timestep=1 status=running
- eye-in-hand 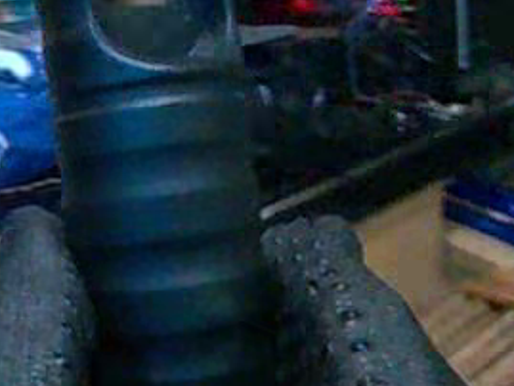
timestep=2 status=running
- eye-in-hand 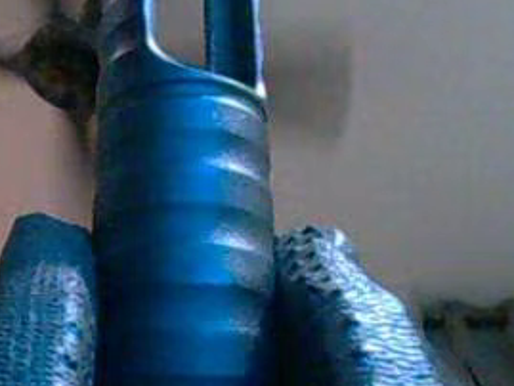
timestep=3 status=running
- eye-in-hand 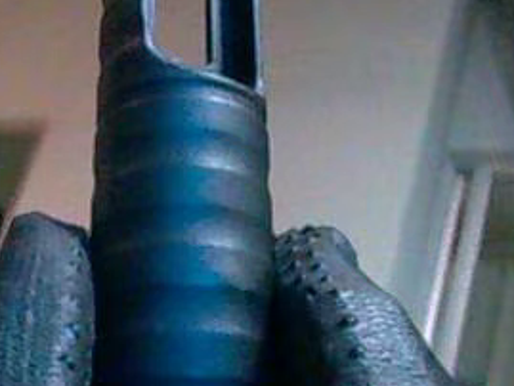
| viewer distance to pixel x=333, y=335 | 78 millimetres |
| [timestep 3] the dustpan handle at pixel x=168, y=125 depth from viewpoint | 92 millimetres |
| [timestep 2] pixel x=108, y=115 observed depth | 107 millimetres |
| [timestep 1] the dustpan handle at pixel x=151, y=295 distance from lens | 85 millimetres |
